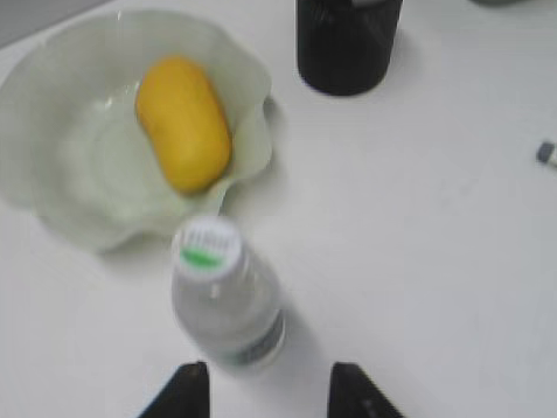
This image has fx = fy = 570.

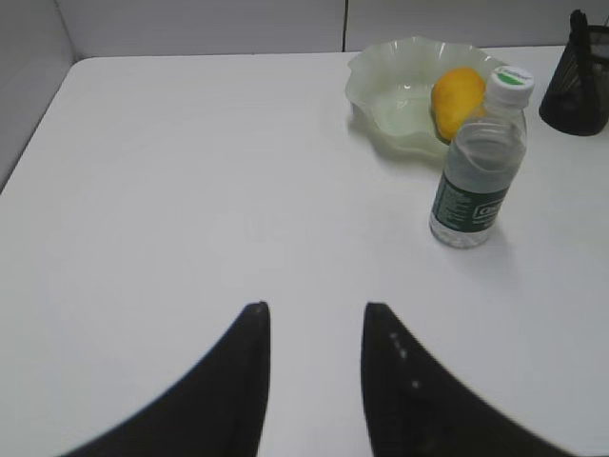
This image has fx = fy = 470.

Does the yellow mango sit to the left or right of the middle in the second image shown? right
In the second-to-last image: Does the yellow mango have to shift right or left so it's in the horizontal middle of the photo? right
